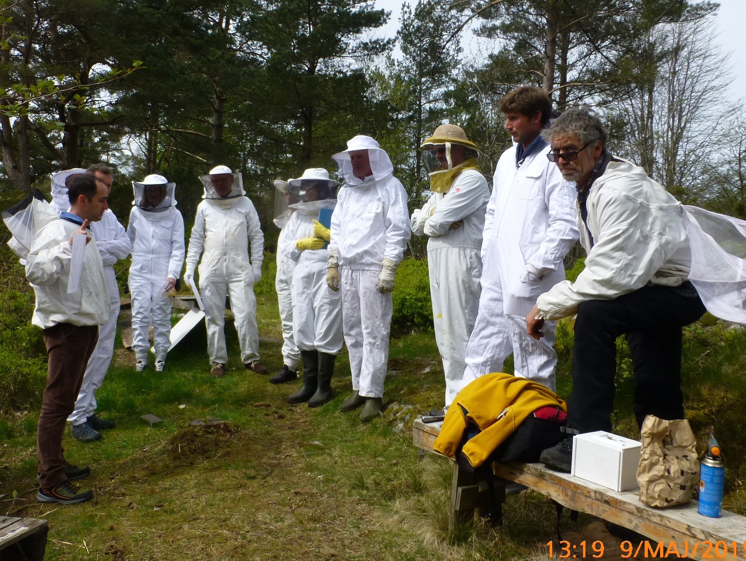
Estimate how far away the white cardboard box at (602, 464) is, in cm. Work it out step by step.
Edges: (571, 460), (639, 460)
Real size ≈ 28.6 cm
Apparent size = 639 - 571 = 68 px
Focal length ≈ 620 px
Depth = focal length * real size / apparent size = 620 * 28.6 / 68 = 260.8 cm
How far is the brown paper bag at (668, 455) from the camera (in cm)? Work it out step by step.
Edges: (665, 419), (665, 507)
Real size ≈ 34.6 cm
Apparent size = 507 - 419 = 88 px
Depth = focal length * real size / apparent size = 620 * 34.6 / 88 = 243.8 cm
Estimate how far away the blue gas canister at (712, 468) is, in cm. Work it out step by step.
Edges: (712, 431), (706, 516)
Real size ≈ 32.3 cm
Apparent size = sqrt((712 - 706)^2 + (516 - 431)^2) = 85 px
Depth = focal length * real size / apparent size = 620 * 32.3 / 85 = 235.6 cm
